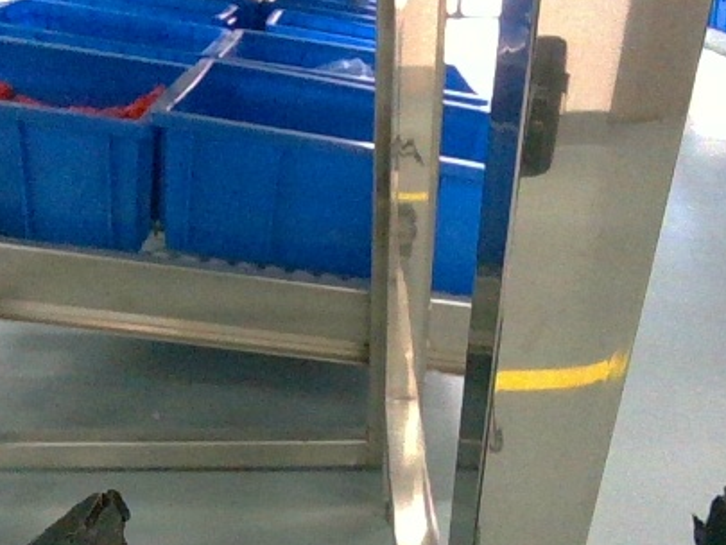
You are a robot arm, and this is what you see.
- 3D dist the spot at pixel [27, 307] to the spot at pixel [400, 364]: 46 cm
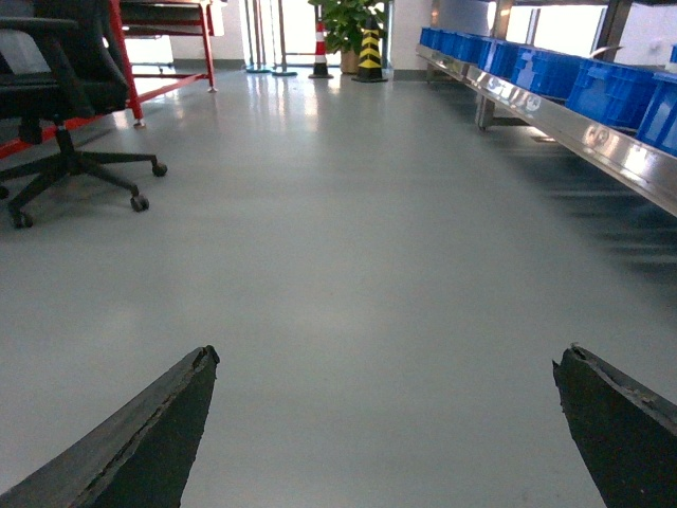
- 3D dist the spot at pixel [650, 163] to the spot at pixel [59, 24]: 164 cm
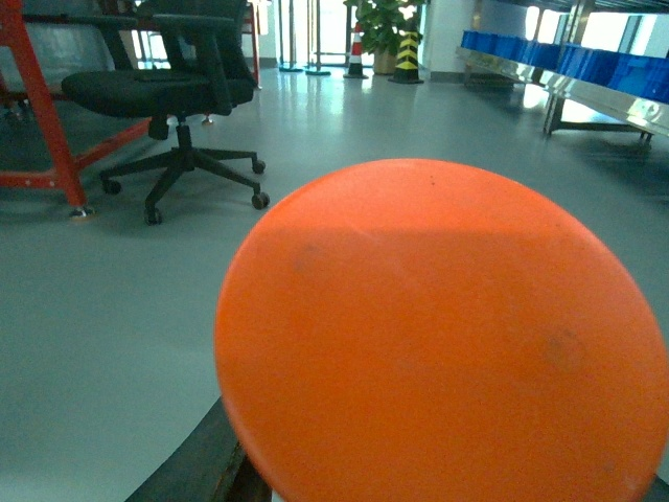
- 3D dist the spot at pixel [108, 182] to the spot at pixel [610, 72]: 221 cm
